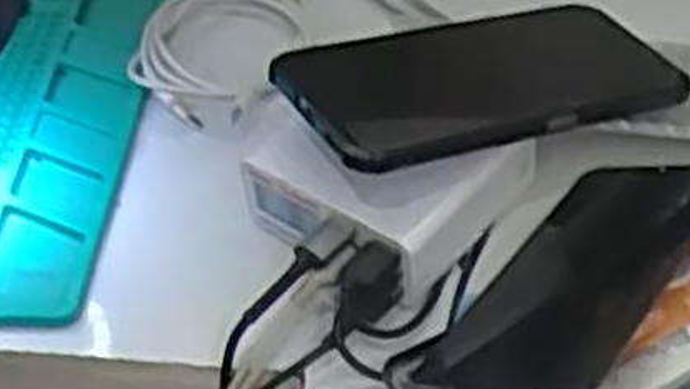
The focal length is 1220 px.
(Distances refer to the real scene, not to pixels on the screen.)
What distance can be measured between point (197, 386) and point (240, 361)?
0.070ft

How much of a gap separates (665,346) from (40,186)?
279 millimetres

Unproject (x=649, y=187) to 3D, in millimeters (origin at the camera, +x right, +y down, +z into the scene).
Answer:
(128, -3, 508)

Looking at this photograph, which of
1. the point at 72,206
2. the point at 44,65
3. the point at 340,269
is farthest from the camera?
the point at 44,65

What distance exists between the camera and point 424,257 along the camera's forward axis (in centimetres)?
45.9

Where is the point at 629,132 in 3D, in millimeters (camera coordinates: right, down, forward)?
(116, -25, 492)

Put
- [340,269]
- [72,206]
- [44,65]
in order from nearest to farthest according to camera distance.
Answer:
[340,269]
[72,206]
[44,65]

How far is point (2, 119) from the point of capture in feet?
1.880

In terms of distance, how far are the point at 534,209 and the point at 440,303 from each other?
0.209ft

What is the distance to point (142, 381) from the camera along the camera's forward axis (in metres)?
0.478

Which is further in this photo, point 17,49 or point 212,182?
point 17,49

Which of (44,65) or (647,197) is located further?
(44,65)

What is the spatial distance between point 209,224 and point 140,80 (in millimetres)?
86

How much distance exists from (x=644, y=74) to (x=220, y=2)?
0.725 ft

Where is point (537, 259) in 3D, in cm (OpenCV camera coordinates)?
(7.9, 2.7, 49.8)

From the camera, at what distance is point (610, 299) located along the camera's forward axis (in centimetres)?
49.7

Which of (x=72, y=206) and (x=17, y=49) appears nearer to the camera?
(x=72, y=206)

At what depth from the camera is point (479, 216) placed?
1.576 ft

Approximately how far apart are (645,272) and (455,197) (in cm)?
9.8

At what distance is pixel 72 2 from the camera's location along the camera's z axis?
0.646 meters

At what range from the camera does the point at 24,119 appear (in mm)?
571

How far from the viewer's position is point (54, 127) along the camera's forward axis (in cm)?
56.5

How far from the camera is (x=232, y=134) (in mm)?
552
